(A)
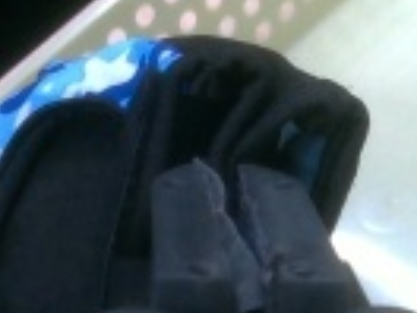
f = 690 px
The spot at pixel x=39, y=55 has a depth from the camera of 26.7 cm.
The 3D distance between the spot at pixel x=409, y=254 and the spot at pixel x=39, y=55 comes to 15.8 cm.
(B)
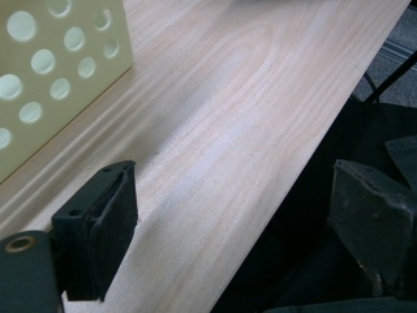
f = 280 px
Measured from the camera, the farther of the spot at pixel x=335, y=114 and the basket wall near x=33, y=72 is the spot at pixel x=335, y=114.
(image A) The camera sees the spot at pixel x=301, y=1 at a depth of 32.7 cm.
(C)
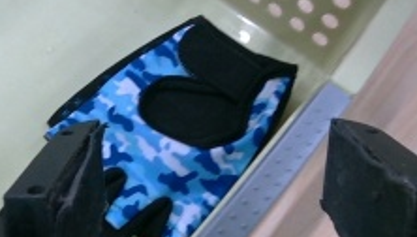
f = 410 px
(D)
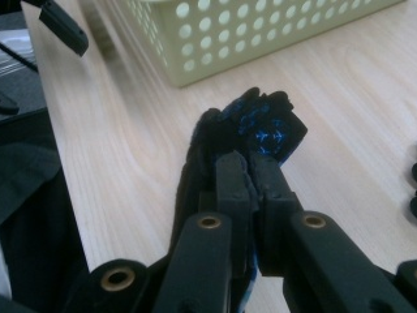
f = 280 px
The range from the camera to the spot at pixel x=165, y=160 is 20.6 cm.
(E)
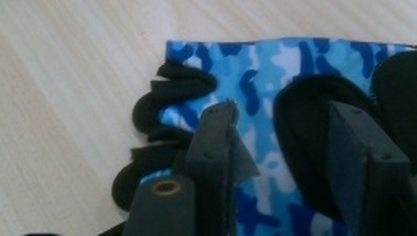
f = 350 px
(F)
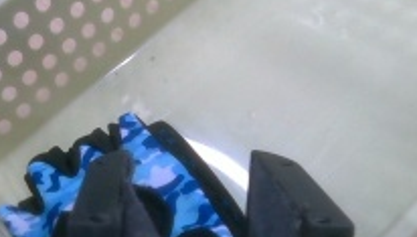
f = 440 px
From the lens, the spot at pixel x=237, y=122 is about 25.0 cm away.
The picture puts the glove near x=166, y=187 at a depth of 20.6 cm.
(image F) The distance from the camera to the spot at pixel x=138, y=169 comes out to 21.2 cm.
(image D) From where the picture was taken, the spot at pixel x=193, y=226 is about 6.7 cm away.
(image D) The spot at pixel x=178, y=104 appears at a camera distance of 23.0 cm.
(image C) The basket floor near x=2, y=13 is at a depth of 25.0 cm.
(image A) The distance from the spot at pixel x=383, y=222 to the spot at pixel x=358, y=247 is 1.4 cm.
